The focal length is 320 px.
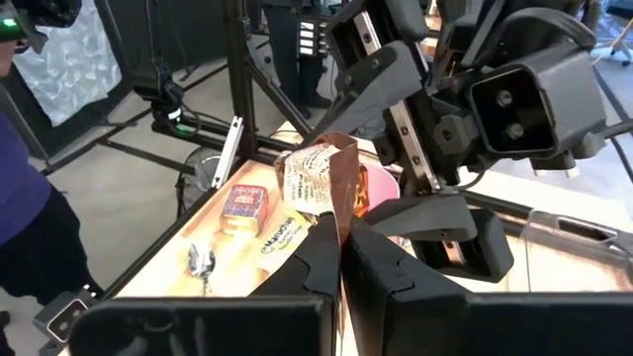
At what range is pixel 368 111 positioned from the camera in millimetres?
166

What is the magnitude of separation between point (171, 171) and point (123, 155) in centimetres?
40.0

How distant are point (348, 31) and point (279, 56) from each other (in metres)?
2.043

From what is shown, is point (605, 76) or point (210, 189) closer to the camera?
point (210, 189)

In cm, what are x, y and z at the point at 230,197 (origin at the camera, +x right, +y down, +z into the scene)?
(-14.9, 3.9, 57.4)

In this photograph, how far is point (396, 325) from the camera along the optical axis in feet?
0.201

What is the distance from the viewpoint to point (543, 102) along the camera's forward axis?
148 millimetres

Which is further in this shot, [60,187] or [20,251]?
[60,187]

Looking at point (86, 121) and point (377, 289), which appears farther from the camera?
point (86, 121)

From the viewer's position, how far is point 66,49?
6.585ft

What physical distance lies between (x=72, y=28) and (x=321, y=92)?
1656mm

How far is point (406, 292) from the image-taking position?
0.197 feet

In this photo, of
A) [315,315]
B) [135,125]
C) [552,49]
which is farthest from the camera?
[135,125]

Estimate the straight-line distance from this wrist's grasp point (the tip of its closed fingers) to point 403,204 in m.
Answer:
0.083

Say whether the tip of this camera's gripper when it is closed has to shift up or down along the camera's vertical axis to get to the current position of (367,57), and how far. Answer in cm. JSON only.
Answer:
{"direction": "up", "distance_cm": 8.3}

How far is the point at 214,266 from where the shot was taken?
1.663 feet

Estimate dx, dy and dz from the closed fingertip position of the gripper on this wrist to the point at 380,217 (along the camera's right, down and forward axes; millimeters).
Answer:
(24, 4, 65)

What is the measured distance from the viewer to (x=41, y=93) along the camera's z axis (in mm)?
1858

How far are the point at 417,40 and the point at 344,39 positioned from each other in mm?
47

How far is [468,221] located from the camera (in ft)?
0.577

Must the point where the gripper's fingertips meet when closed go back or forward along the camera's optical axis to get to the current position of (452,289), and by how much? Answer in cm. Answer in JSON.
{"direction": "back", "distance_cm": 4.8}

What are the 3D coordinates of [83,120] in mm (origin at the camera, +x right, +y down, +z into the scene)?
(-1594, -380, 2202)

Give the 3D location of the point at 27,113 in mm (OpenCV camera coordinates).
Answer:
(-1615, -348, 1794)

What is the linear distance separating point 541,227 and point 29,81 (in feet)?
7.924

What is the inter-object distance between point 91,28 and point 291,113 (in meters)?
2.357

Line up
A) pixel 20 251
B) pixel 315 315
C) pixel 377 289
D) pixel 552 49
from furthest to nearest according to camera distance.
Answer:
1. pixel 20 251
2. pixel 552 49
3. pixel 377 289
4. pixel 315 315

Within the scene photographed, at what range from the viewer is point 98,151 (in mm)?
2125
